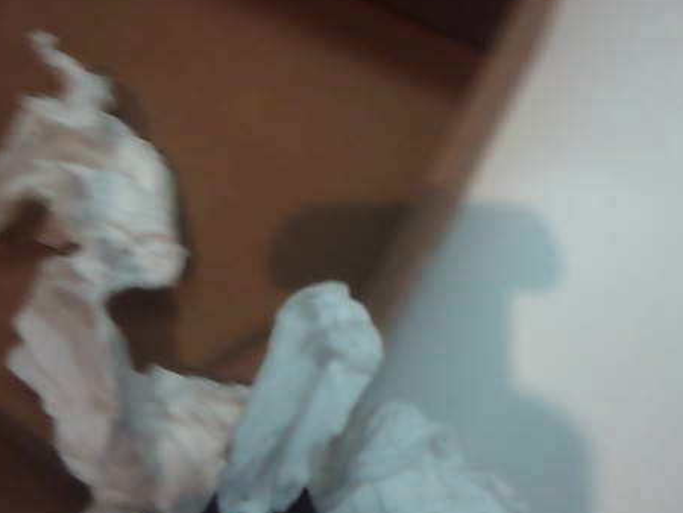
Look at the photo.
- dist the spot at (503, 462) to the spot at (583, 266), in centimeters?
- They're about 6.0cm apart.
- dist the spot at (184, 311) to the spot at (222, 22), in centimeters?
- They're about 9.9cm apart.
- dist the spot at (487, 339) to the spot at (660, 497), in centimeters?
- They're about 5.9cm apart.
